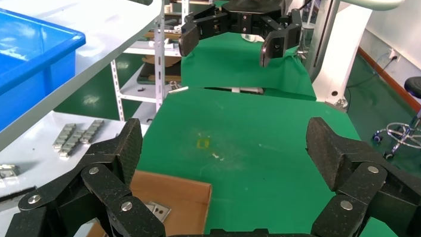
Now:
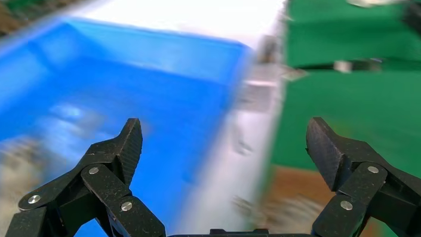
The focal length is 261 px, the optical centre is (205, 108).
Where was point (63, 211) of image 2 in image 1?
on the gripper
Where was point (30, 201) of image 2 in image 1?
on the gripper
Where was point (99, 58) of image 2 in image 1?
out of view
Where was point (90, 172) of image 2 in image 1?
on the gripper
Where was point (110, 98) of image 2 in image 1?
out of view
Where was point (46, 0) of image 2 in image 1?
out of view
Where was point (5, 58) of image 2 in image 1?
out of view
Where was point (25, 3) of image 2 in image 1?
out of view
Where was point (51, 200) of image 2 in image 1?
on the gripper
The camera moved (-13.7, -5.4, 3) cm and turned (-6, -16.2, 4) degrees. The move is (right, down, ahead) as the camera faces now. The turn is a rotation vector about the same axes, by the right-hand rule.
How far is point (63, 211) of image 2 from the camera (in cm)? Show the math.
In image 1: it moves with the camera, so can't triangulate
Estimated depth ≈ 9.6 cm
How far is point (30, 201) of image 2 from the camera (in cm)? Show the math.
In image 1: it moves with the camera, so can't triangulate
Estimated depth ≈ 9.1 cm
